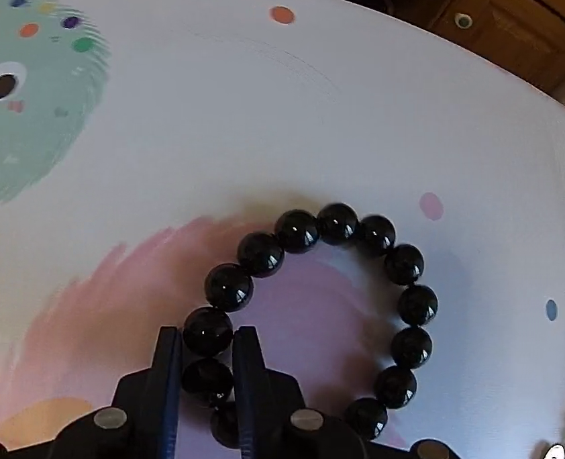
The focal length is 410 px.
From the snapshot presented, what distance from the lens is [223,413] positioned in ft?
0.383

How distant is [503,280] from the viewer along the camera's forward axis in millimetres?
172

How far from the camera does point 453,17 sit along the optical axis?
2.152ft

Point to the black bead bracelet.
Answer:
(337, 219)

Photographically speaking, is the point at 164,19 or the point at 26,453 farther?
the point at 164,19

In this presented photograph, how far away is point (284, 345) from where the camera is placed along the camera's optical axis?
136 mm

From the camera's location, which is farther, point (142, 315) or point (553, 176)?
point (553, 176)

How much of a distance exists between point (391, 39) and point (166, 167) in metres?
0.142

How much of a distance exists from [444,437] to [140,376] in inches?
4.79

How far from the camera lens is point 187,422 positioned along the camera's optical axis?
119 mm

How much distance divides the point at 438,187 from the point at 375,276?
5.5 centimetres

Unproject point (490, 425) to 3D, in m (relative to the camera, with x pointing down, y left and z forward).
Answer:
(0.082, -0.095, 0.149)

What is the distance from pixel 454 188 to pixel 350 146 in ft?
0.178

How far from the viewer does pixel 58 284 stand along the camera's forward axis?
0.396 feet

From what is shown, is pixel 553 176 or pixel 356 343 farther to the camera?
pixel 553 176

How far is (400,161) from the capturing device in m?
0.174

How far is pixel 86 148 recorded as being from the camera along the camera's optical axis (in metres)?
0.138

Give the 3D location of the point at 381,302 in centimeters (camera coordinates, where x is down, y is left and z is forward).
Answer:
(2.7, -3.8, 15.1)
